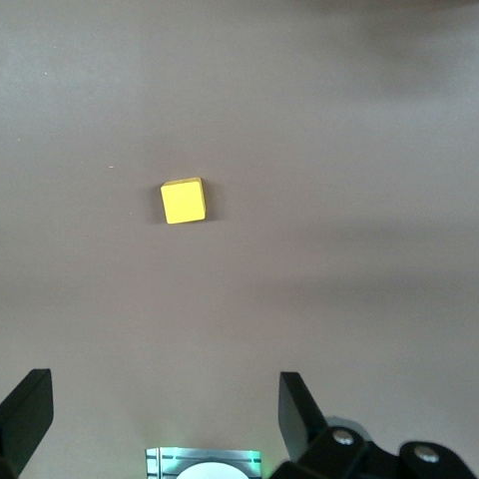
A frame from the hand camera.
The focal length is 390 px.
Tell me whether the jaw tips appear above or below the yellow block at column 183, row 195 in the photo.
Below.

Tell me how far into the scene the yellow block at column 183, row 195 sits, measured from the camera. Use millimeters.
491 mm.

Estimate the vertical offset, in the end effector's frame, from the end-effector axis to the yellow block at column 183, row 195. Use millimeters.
Up 79 mm.

